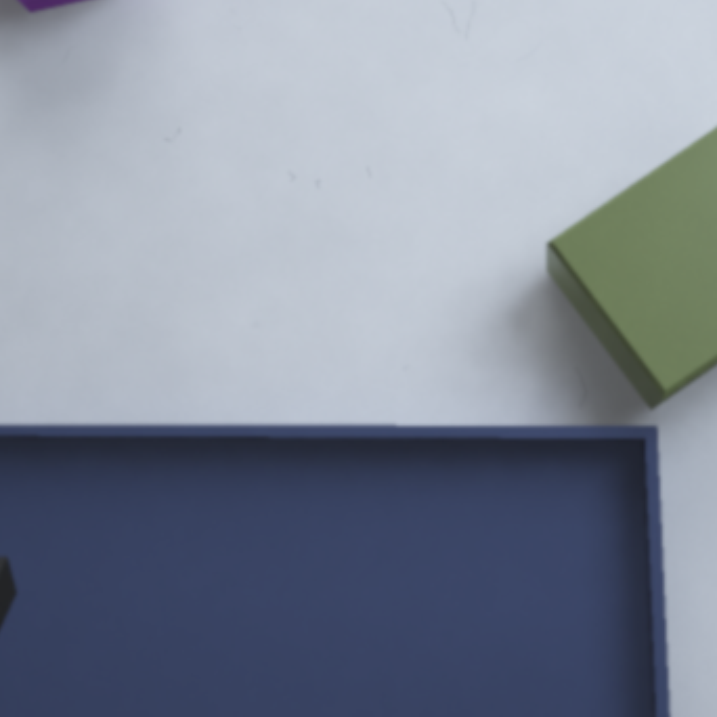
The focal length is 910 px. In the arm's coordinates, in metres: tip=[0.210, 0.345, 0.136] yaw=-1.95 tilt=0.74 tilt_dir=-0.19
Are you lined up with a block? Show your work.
Block: at (688, 267)
Spot straight below the gripper: (430, 554)
Offset right in the image ≈ 0.048 m
Offset up in the image ≈ 0.049 m
Image right, in the arm's axes = (cos(yaw), sin(yaw)) = (cos(-1.95), sin(-1.95)) = (-0.370, -0.929)
Image up, in the arm's axes = (-sin(yaw), cos(yaw)) = (0.929, -0.370)
Move = offset right × image right + offset up × image up = 0.048 × (-0.370, -0.929) + 0.049 × (0.929, -0.370) = (0.028, -0.063) m
New position = tip + move = (0.210, 0.345) + (0.028, -0.063) = (0.238, 0.282) m
Distance to move = √(0.028² + (-0.063)²) = 0.069 m
Lined up (within 0.02 m)? 0.069 ≥ 0.02, so no
